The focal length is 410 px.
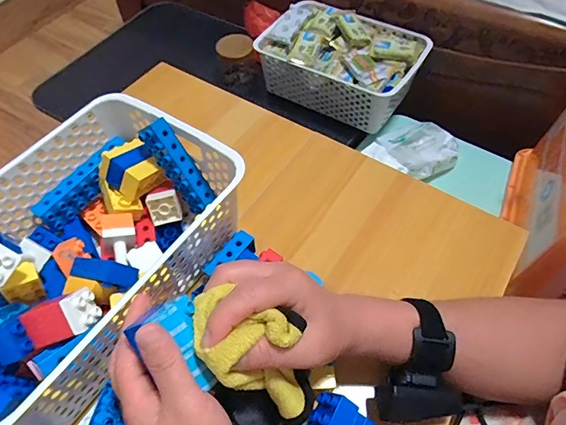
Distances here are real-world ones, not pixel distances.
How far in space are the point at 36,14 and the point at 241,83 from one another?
128.0 cm

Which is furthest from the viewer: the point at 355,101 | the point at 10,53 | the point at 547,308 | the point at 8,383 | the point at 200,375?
the point at 10,53

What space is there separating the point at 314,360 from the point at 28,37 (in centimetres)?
193.9

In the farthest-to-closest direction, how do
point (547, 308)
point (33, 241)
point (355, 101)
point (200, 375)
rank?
point (355, 101), point (33, 241), point (547, 308), point (200, 375)

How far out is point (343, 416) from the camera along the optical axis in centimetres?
32.5

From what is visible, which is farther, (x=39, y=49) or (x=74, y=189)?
(x=39, y=49)

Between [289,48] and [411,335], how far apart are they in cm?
66.7

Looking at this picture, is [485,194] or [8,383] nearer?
[8,383]

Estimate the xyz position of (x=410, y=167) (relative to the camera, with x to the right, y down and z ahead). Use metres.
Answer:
(0.236, -0.082, 0.768)

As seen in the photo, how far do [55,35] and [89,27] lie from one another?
0.142 m

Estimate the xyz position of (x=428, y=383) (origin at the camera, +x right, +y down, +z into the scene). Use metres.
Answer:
(0.124, 0.147, 0.348)

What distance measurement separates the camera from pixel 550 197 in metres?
0.611

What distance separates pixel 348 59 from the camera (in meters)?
0.800

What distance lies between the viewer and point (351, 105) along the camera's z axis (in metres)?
0.807

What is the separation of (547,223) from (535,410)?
292 mm

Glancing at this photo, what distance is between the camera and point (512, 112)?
0.926 meters

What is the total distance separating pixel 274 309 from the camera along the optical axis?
27.6cm

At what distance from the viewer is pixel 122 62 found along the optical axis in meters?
0.983

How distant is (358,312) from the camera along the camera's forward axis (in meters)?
0.325

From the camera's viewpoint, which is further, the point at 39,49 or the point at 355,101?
the point at 39,49

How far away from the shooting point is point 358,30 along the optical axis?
850mm

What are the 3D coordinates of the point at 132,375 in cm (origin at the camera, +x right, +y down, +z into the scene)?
(-10.2, 11.1, 27.2)

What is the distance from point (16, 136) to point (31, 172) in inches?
44.26
